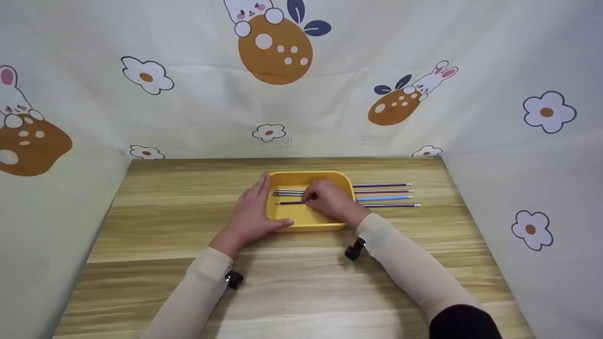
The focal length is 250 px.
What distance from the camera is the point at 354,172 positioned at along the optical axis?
770 mm

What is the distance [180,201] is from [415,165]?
729mm

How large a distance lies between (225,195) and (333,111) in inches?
14.75

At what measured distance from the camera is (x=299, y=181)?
0.70 m

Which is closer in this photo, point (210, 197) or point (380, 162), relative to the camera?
point (210, 197)

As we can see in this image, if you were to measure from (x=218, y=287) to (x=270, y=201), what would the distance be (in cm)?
25.5

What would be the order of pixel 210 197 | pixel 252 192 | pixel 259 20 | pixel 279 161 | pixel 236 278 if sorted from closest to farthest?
pixel 259 20
pixel 236 278
pixel 252 192
pixel 210 197
pixel 279 161

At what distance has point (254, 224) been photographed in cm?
55.2

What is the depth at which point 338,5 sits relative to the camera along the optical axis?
1.206 feet

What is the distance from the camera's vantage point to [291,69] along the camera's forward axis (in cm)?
45.4

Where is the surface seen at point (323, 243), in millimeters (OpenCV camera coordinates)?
(47, 192, 630)

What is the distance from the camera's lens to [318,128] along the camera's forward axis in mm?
669

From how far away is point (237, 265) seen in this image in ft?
1.94

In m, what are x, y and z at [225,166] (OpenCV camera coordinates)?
(-0.242, -0.004, 0.746)

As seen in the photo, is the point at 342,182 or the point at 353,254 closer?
the point at 353,254

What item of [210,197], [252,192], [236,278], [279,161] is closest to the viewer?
[236,278]

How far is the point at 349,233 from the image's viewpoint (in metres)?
0.64

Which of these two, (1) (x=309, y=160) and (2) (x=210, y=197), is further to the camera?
(1) (x=309, y=160)

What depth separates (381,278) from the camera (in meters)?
0.59

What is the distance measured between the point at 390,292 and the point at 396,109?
43.7cm

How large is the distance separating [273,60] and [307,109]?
16.9cm

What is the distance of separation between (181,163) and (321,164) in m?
0.43

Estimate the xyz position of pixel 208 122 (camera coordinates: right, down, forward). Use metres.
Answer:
(-0.233, -0.109, 0.588)
